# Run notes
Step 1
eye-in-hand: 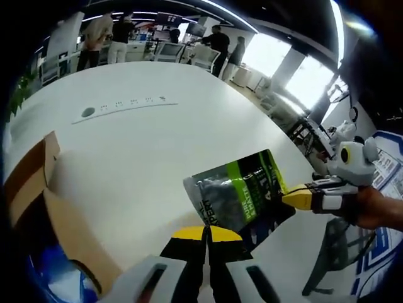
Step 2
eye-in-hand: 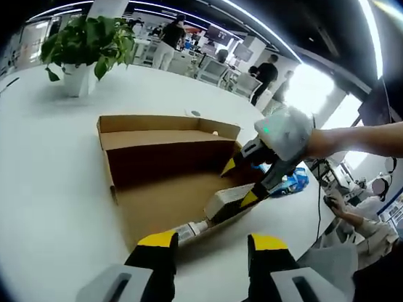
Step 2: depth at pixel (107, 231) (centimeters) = 18
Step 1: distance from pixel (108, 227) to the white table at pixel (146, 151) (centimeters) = 14
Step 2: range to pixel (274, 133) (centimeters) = 19
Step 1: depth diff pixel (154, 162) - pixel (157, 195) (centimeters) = 3
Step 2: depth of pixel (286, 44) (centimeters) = 321
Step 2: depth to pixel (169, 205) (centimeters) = 26
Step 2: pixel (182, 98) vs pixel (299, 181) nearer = pixel (299, 181)
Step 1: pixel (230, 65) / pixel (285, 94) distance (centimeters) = 179
